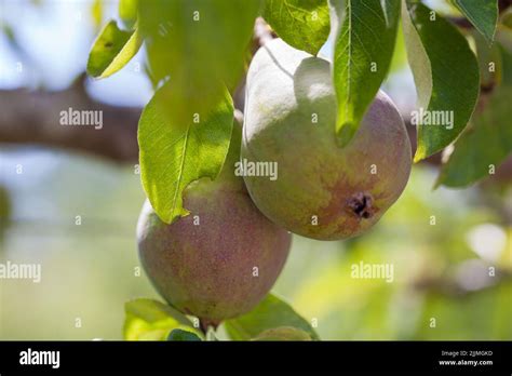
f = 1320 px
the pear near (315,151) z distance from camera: 529 mm.
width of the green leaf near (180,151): 39 mm.
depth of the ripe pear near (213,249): 594 mm.
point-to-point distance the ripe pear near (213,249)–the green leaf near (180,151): 53 mm.
